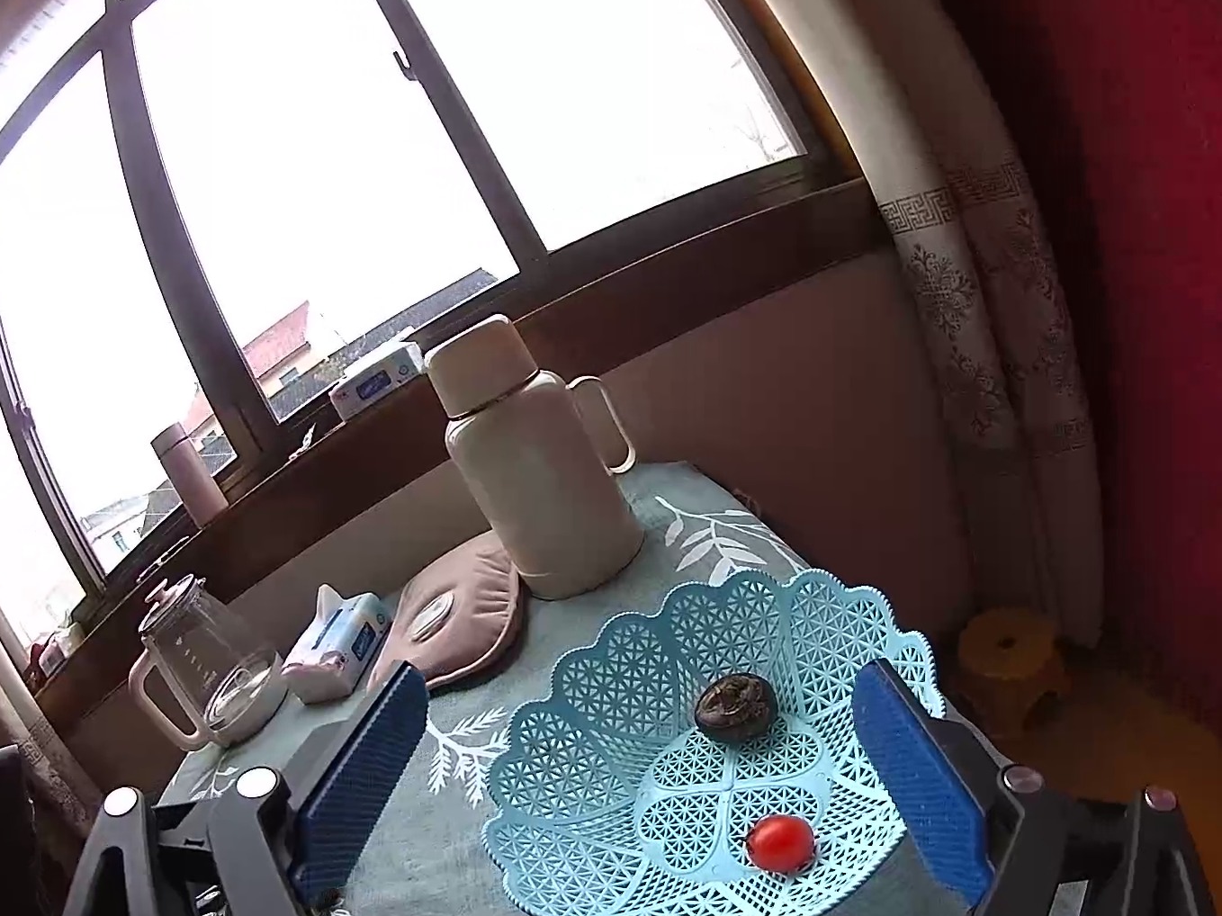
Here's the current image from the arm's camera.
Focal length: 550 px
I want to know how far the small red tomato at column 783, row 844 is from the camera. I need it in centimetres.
About 19.2 centimetres
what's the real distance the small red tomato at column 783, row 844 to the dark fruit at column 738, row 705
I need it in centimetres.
About 8.3 centimetres
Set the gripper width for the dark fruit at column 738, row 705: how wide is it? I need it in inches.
About 1.7 inches
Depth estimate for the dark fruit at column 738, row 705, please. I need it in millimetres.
About 265 millimetres
